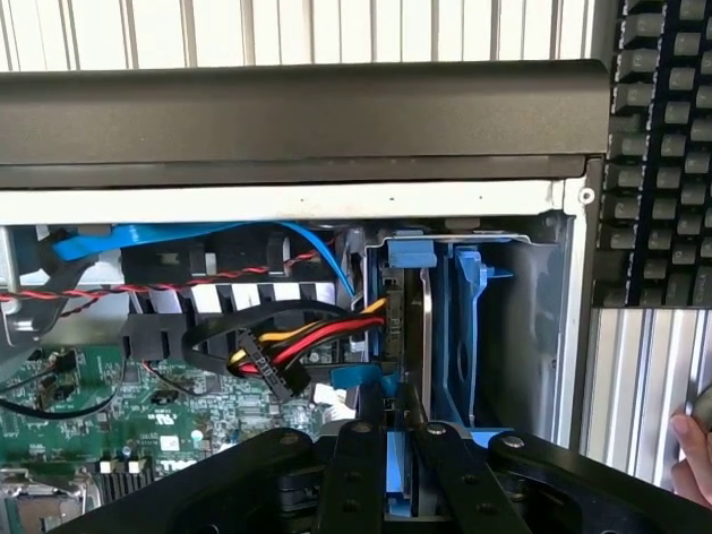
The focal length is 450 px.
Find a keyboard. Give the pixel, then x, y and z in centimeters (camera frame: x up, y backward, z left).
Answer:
(666,144), at (7.5, -27.0, -18.9)

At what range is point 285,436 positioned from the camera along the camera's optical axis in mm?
103

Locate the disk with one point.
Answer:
[403, 337]

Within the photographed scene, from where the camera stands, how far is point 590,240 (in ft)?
0.476

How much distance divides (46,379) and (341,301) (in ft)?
0.785

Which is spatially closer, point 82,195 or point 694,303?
point 82,195

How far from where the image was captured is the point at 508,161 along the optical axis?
0.458ft

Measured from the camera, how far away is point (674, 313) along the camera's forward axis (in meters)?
0.328

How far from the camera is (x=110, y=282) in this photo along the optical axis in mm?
222

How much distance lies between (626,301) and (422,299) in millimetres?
199

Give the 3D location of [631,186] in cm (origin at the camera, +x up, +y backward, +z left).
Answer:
(5.0, -27.5, -17.1)

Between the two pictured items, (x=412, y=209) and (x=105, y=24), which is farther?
(x=105, y=24)

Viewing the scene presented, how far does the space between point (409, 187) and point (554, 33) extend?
234mm

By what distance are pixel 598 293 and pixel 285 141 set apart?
0.815 ft

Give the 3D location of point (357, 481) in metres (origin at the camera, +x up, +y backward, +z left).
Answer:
(-0.040, -0.083, 0.000)

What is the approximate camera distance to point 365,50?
0.301 metres

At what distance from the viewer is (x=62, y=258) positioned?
17.2cm

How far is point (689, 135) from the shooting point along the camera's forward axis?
0.272m

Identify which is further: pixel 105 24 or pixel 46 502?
pixel 46 502
